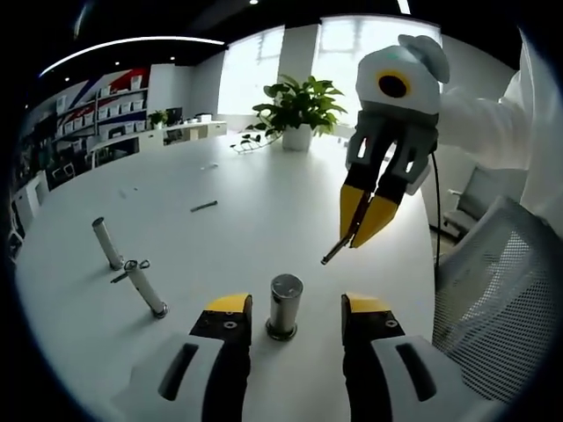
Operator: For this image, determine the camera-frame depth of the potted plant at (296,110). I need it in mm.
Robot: 685 mm
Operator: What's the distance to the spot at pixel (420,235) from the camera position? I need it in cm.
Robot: 30.0 cm
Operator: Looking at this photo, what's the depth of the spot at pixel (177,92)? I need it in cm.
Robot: 357.7 cm
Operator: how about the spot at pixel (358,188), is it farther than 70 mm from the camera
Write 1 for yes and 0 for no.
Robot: 1
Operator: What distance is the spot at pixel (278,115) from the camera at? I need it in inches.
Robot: 27.6 in
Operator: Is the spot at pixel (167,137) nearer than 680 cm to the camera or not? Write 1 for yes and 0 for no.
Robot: 1
